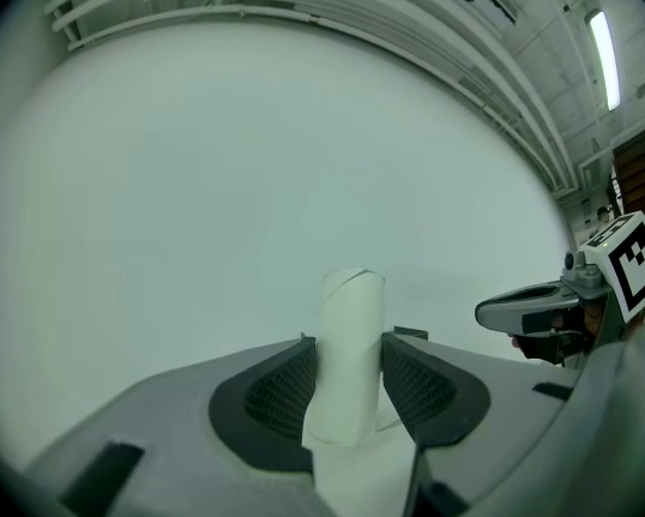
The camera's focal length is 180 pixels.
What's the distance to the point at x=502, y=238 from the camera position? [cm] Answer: 50.2 cm
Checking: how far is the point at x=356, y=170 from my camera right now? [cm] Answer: 38.9 cm
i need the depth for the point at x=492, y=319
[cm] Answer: 14.3 cm
